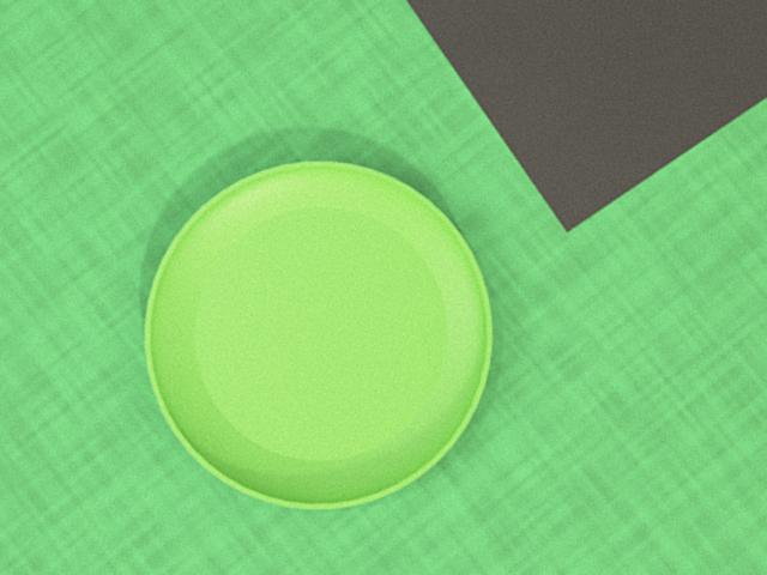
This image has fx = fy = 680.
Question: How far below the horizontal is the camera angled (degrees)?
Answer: 87

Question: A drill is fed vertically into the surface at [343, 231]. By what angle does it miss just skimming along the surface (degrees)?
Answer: 90

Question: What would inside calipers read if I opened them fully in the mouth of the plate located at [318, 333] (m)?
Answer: 0.13

